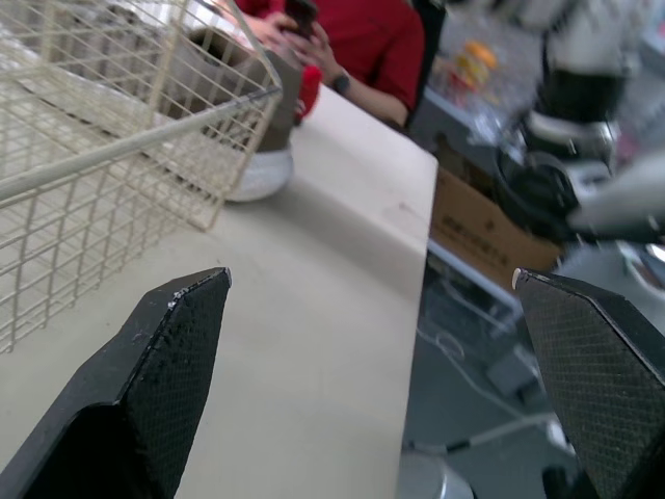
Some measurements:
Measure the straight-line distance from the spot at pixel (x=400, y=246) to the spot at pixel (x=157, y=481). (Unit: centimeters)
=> 36.6
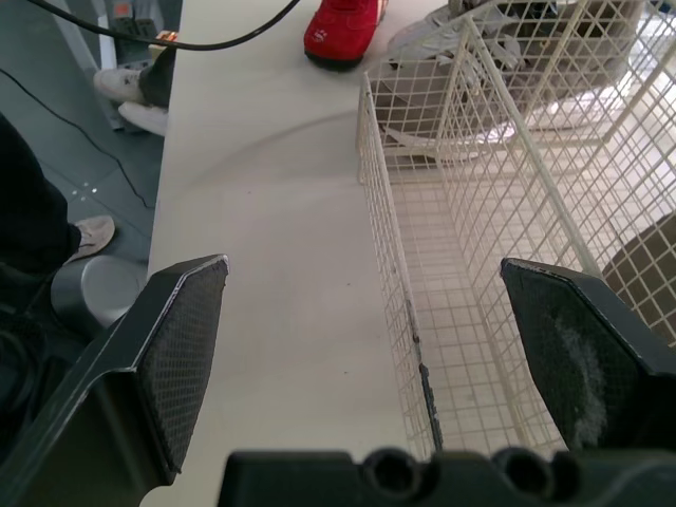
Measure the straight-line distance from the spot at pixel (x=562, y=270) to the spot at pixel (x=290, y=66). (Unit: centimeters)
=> 44.4
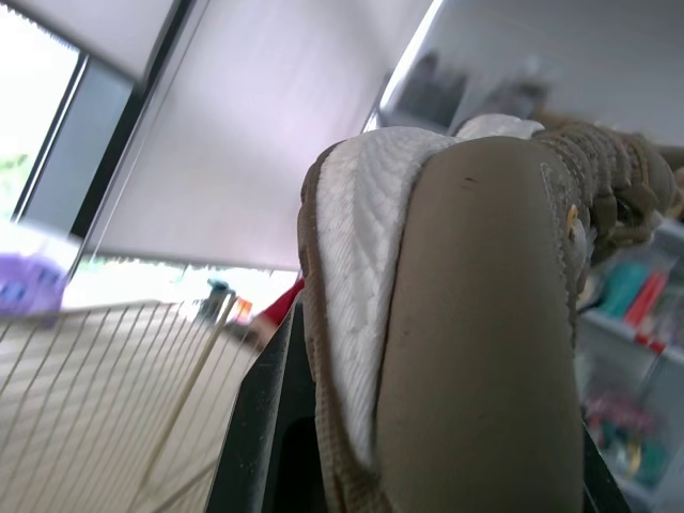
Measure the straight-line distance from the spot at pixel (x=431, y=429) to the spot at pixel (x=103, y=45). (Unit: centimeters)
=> 111.3
